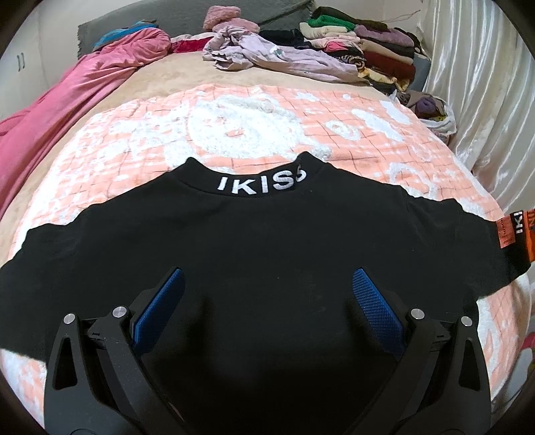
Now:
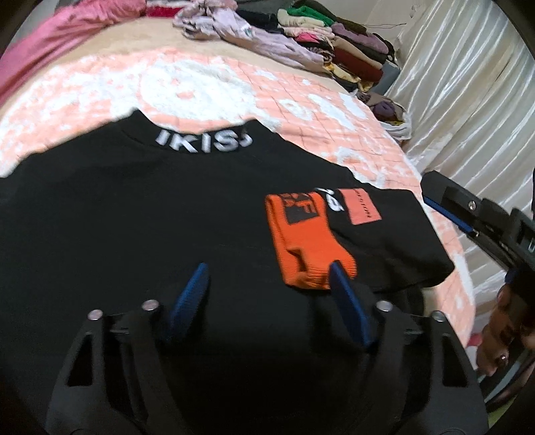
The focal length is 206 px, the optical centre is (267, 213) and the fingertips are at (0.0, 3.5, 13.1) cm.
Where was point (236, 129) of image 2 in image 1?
[291, 167]
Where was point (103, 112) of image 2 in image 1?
[158, 160]
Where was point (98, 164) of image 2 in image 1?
[164, 214]
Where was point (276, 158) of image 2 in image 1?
[332, 189]
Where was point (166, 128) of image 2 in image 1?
[223, 173]
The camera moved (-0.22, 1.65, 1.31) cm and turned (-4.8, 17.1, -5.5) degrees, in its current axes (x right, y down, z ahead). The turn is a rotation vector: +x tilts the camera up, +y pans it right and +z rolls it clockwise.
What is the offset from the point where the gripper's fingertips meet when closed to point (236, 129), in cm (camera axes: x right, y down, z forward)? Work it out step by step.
Same point in image 1: (291, 167)
Lens distortion: too large to triangulate
Depth by eye: about 18.6 cm
Right of the camera: about -3.0 cm
Down from the camera: about -8.0 cm
From the fingertips = (right, down, depth) - fingertips = (-3.0, -8.0, 18.6) - (0.0, 3.5, 13.1) = (-3.0, -11.5, 5.5) cm
Between the fingers? no
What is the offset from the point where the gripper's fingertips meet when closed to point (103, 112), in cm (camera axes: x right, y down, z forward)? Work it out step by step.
Same point in image 1: (158, 160)
Lens distortion: too large to triangulate
Depth by eye: about 16.5 cm
Right of the camera: about -19.5 cm
Down from the camera: about -12.0 cm
From the fingertips = (right, down, depth) - fingertips = (-19.5, -12.0, 16.5) - (0.0, 3.5, 13.1) = (-19.5, -15.5, 3.4) cm
Between the fingers? no
